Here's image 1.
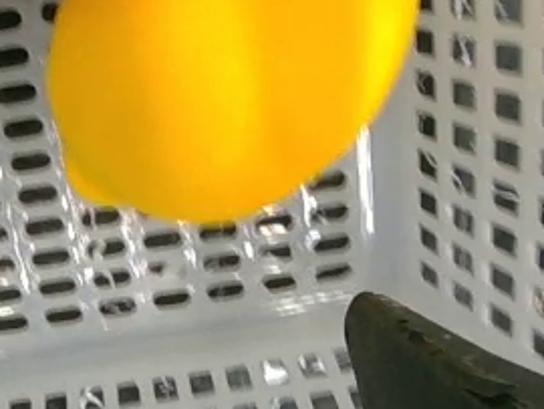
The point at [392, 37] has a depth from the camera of 15cm.
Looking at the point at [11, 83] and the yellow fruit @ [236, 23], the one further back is the point at [11, 83].
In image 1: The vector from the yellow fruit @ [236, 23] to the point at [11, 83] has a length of 8cm.
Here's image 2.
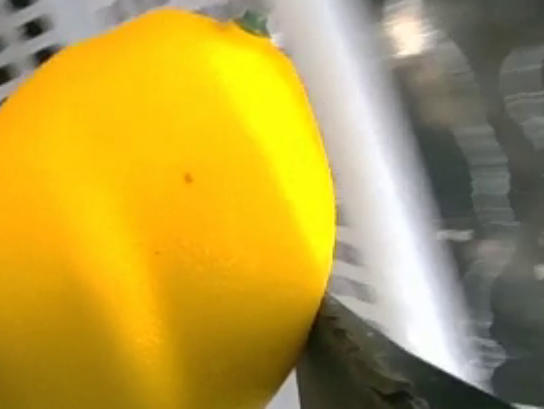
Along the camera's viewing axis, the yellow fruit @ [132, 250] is 12cm out.
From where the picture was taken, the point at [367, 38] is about 28cm away.
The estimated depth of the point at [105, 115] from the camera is 12cm.
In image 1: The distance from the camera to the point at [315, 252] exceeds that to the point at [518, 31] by 6cm.
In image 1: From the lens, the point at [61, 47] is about 16cm away.
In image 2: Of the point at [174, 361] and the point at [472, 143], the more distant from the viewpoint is the point at [472, 143].
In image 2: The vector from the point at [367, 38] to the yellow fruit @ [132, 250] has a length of 18cm.
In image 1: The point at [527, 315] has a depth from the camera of 19cm.
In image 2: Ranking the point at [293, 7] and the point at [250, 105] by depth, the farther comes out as the point at [293, 7].
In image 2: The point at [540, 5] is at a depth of 30cm.
